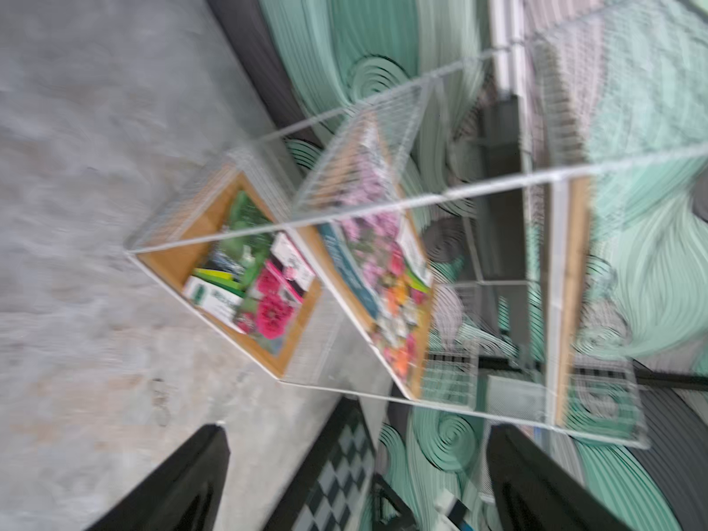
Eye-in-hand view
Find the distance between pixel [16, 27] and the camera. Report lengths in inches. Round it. Somewhere near 11 in.
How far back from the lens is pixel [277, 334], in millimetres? Depth: 507 mm.
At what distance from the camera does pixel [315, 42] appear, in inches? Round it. Its depth is about 18 in.
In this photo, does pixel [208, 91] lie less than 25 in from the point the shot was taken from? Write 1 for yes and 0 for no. 1
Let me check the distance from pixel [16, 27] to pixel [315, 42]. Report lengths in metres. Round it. My estimate is 0.33 m.
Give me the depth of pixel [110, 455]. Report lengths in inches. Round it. Around 12 in.
